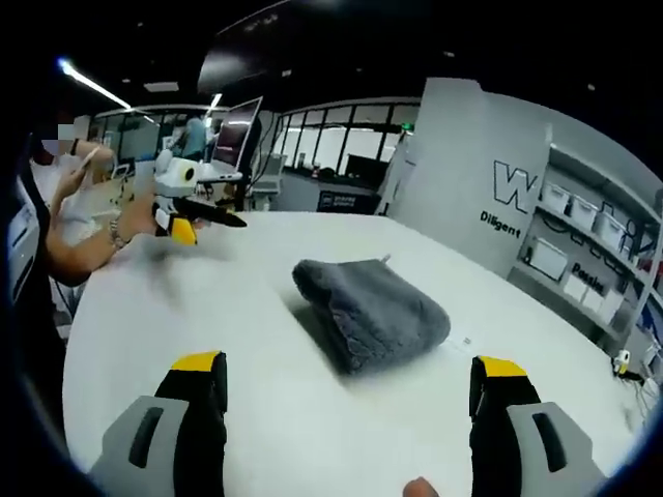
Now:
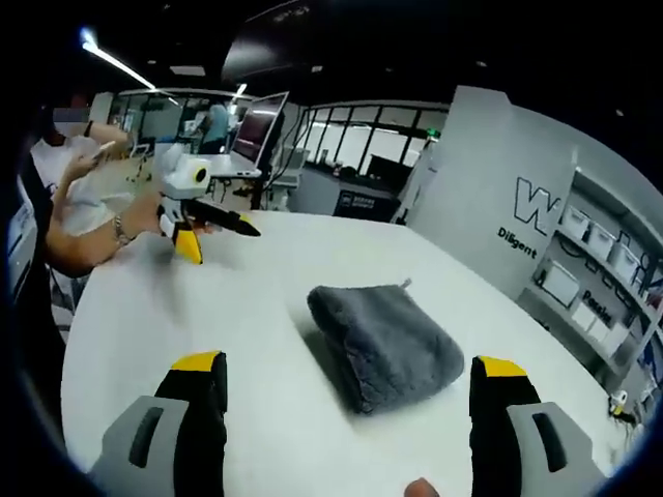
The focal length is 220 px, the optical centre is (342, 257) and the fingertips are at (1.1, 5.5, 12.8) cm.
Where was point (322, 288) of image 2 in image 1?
[306, 262]
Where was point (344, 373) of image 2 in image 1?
[332, 336]
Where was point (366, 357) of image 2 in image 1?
[350, 315]
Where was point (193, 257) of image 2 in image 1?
[189, 241]
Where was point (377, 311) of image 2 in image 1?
[360, 281]
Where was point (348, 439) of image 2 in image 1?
[341, 402]
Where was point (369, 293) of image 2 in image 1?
[351, 267]
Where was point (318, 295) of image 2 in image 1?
[302, 269]
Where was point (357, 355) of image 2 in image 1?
[342, 314]
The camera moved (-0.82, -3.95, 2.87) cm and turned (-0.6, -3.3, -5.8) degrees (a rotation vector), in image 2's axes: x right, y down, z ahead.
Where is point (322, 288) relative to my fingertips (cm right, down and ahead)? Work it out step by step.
In image 1: (306, 262)
Lens distortion: small
Corrected for the turn = (306, 262) rotated by (0.6, 3.3, 5.8) degrees = (319, 257)
Shift in y = 257 - 288 = -31 px
Pixels from centre = 257 - 257 = 0 px
Depth = (focal length * move down - pixels from centre * move ahead) / shift = (220 * (-3.95) - 0 * 2.87) / (-31) = (-869 - 0) / (-31) = -869 / (-31) = 28.0 cm
Right of the camera = (x - centre x) * depth / focal length = (322 - 342) * 28.0 / 220 = -2.5 cm
Down from the camera = (y - centre y) * depth / focal length = (288 - 257) * 28.0 / 220 = 3.9 cm
From the fingertips = (right, down, depth) - fingertips = (-2.5, 3.9, 28.0) - (1.1, 5.5, 12.8) = (-3.6, -1.6, 15.2) cm
Would closing now pinch that exact spot? no
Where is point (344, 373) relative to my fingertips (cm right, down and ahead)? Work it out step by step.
In image 1: (332, 336)
Lens distortion: too large to triangulate
Depth by eye ≈ 22.9 cm
Right of the camera ≈ 0.2 cm
Down from the camera ≈ 13.4 cm
From the fingertips = (right, down, depth) - fingertips = (0.2, 13.4, 22.9) - (1.1, 5.5, 12.8) = (-0.9, 7.9, 10.1) cm
Would closing now pinch that exact spot? no
